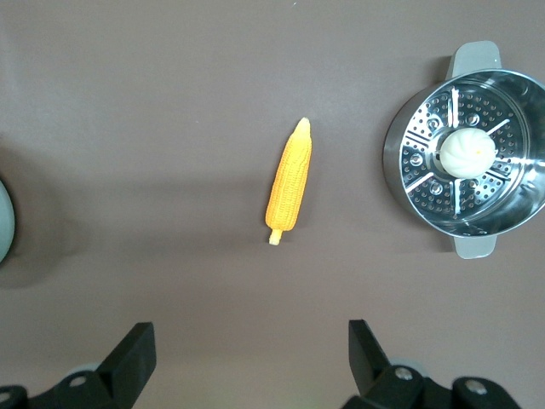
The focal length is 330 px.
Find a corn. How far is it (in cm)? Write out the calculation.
Location: (290, 181)
Edges: (274, 245), (305, 117)
Size in the image = √((305 − 274)² + (245 − 117)²) = 132 px
Real size ≈ 21.3 cm
Depth = focal length × real size ÷ size in the image = 330 × 21.3 ÷ 132 = 53.2 cm
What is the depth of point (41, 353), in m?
0.631
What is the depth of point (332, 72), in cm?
51.4
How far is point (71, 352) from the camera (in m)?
0.630
